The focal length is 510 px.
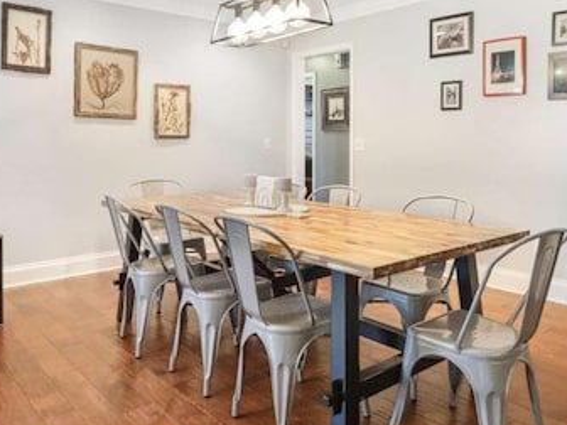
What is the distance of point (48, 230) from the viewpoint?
4.39 meters

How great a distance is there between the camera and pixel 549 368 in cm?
259

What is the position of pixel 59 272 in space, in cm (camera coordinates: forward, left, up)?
(446, 182, -47)

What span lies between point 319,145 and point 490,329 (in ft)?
15.9

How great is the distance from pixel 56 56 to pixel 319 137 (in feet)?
10.8

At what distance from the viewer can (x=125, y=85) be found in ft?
15.0

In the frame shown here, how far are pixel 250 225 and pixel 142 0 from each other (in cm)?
345

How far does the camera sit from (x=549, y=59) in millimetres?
3357

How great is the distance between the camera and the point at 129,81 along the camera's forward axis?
4.59 m

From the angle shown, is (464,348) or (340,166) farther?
(340,166)

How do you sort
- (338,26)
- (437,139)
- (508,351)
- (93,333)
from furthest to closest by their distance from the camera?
(338,26), (437,139), (93,333), (508,351)

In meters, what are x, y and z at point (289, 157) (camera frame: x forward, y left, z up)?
(5.78, -0.08, 0.64)

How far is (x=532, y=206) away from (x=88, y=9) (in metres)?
3.93

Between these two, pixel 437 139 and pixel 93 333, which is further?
pixel 437 139

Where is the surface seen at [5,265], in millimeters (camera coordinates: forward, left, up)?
(4252, 2146, -389)

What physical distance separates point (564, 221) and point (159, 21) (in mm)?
3839

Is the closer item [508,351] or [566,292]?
[508,351]

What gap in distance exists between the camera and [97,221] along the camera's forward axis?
462 centimetres

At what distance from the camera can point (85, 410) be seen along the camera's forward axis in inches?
93.3

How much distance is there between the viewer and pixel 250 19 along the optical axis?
2.88m

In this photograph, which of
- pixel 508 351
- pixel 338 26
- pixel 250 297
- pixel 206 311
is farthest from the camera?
pixel 338 26

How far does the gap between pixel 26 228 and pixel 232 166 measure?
1948mm

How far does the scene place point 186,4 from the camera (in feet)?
15.6
